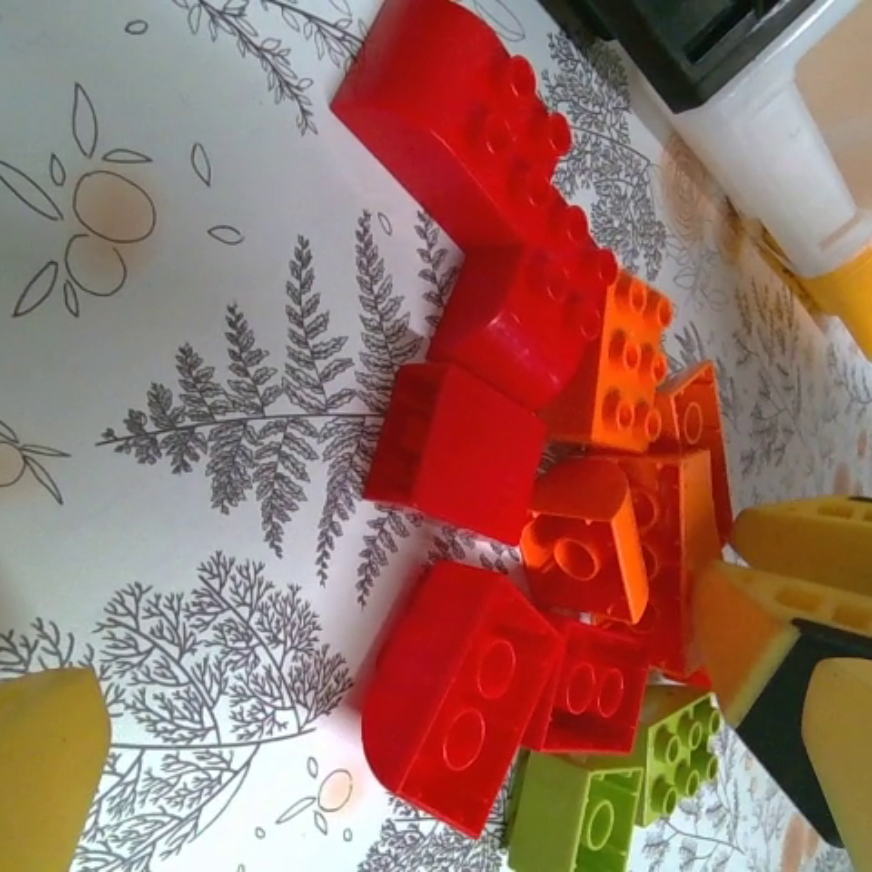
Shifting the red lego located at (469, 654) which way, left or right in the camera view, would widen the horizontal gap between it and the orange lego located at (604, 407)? Left
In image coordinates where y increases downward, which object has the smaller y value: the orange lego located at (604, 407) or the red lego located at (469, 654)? The orange lego
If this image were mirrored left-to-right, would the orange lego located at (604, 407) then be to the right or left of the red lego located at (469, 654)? Left
